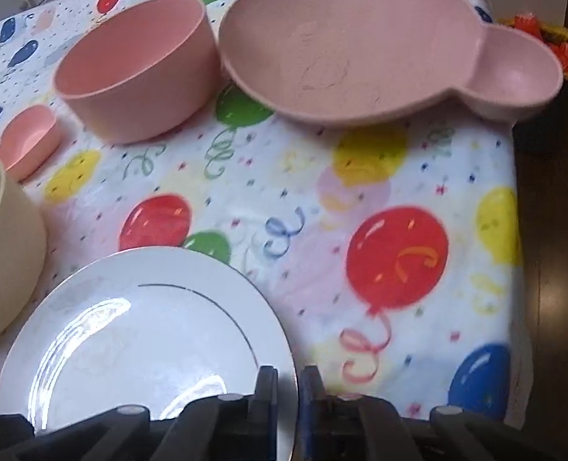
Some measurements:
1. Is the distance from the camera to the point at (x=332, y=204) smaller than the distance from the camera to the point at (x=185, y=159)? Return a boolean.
true
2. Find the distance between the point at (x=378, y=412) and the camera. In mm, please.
approx. 90 mm
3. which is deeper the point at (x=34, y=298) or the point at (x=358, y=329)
the point at (x=34, y=298)
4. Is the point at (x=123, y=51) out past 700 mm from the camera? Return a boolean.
false
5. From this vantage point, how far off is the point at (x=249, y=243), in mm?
approx. 219 mm
